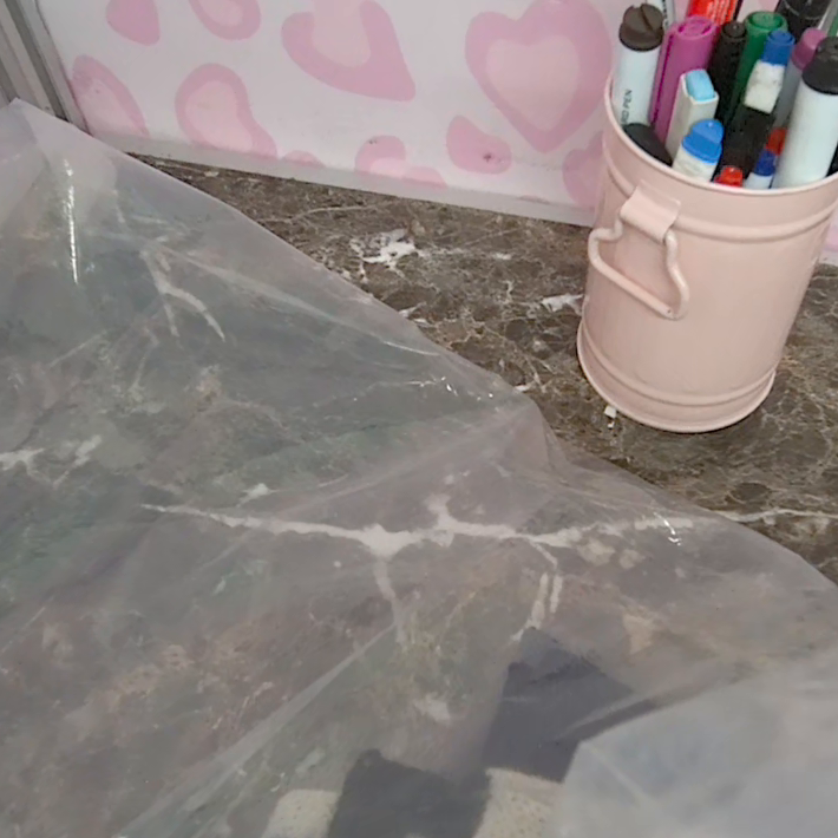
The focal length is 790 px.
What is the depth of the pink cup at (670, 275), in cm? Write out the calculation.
Physical size ≈ 8.0 cm
Opposite edges: (590, 267), (805, 289)
Apparent size = √((805 − 590)² + (289 − 267)²) = 216 px
Depth = focal length × physical size ÷ apparent size = 790 × 8.0 ÷ 216 = 29.3 cm
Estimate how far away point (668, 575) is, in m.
0.306
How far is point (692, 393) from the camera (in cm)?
32.6
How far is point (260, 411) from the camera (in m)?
0.347
